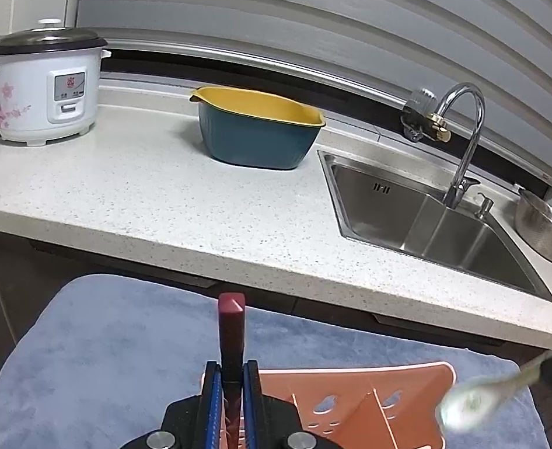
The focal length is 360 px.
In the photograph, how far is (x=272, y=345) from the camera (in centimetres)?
41.0

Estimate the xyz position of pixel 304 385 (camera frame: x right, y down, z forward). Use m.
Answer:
(0.020, 0.101, 0.212)

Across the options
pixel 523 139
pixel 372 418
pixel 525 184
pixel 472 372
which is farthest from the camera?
pixel 525 184

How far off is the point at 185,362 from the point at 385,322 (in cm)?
29.5

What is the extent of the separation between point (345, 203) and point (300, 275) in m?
0.530

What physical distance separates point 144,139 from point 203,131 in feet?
0.454

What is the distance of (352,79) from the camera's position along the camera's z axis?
92.5 centimetres

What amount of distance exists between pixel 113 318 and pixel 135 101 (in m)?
0.713

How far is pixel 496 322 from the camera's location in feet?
1.644

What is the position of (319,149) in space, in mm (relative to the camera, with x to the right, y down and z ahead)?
(117, -200, 937)

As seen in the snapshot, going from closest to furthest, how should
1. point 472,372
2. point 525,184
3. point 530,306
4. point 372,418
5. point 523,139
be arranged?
1. point 372,418
2. point 472,372
3. point 530,306
4. point 523,139
5. point 525,184

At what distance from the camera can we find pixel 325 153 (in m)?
0.921

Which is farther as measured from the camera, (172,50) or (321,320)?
(172,50)

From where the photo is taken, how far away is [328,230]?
1.865ft

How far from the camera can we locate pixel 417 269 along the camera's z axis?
546 mm

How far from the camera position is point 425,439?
233 mm

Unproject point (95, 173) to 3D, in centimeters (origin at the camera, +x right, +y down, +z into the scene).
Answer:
(-29.8, -9.4, 54.8)

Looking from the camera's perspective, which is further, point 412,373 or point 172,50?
point 172,50

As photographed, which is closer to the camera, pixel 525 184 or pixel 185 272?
pixel 185 272

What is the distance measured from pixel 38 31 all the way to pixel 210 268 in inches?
22.91

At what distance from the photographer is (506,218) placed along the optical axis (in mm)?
1002

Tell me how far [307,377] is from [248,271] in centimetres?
25.3

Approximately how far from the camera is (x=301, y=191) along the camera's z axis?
67.3cm
